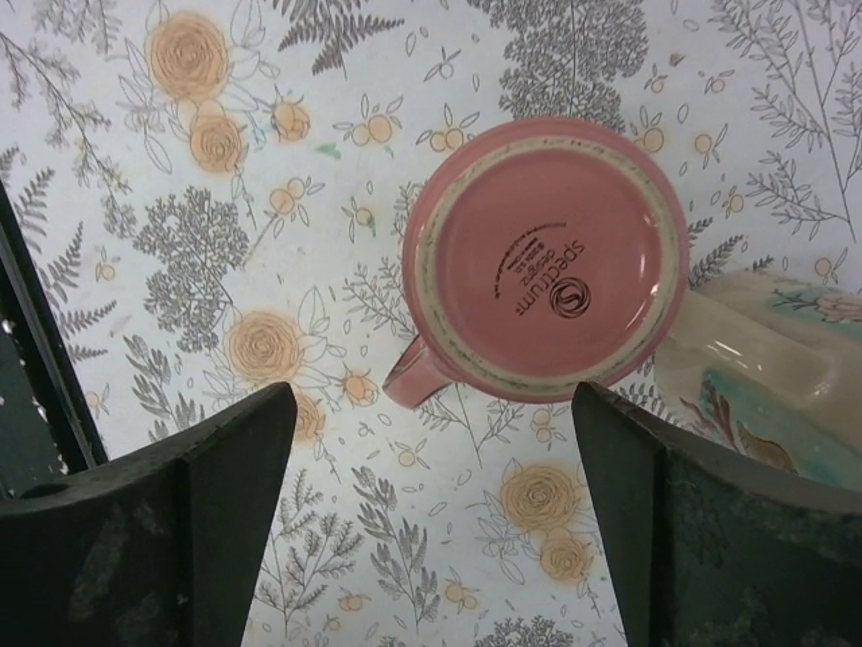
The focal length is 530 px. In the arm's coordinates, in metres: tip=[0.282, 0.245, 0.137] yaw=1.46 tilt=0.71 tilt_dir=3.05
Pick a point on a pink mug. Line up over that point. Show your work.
Pink mug: at (546, 241)
Going straight down, the gripper lands at: (437, 326)
Gap right in the picture ≈ 0.034 m
Gap up in the picture ≈ 0.043 m
Picture right, in the arm's axes = (cos(yaw), sin(yaw)) = (cos(1.46), sin(1.46)) = (0.111, 0.994)
Picture up, in the arm's axes = (-sin(yaw), cos(yaw)) = (-0.994, 0.111)
Move = gap right · picture right + gap up · picture up = 0.034 · (0.111, 0.994) + 0.043 · (-0.994, 0.111) = (-0.039, 0.039) m
Target = tip + move = (0.282, 0.245) + (-0.039, 0.039) = (0.243, 0.284) m
Distance to move = √((-0.039)² + 0.039²) = 0.055 m
Lined up before moving (within 0.02 m)? 0.055 ≥ 0.02, so no
